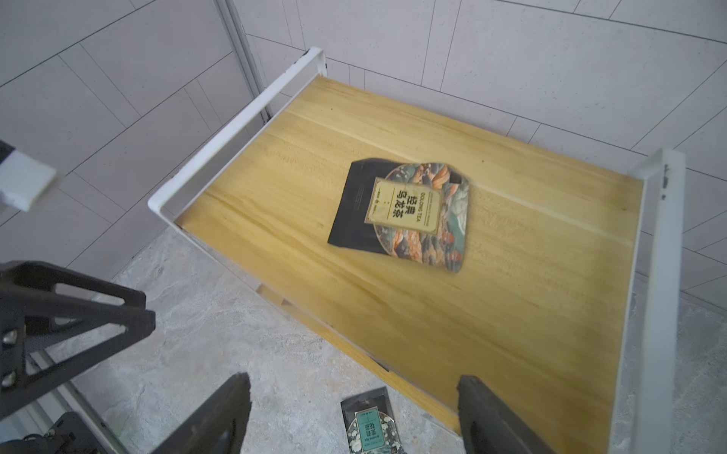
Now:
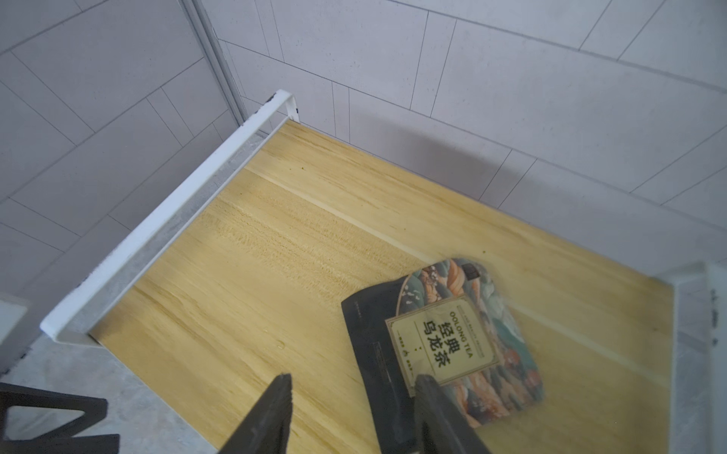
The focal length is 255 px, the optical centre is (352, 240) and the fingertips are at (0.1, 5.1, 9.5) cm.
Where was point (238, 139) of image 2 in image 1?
[282, 82]
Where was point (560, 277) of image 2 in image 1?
[545, 177]
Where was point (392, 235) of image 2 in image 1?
[406, 152]
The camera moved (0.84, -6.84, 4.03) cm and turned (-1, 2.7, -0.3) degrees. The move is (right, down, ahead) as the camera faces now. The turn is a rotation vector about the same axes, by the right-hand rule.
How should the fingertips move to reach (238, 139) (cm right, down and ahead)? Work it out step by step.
Same point in image 1: (282, 82)
Lens distortion: small, but non-square pixels can throw off triangulation
Depth by eye ≈ 18.0 cm
Right of the camera ≈ -8.0 cm
Down from the camera ≈ -6.7 cm
Offset = (right, down, depth) − fingertips = (-8.0, -6.7, 18.0) − (0.1, 5.1, 9.5) = (-8.1, -11.8, 8.5) cm
Between the fingers? no
